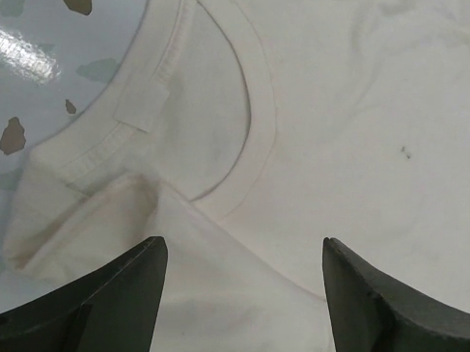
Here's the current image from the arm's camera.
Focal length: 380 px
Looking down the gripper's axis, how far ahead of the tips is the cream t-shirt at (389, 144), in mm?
181 mm ahead.

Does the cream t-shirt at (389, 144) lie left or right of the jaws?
right

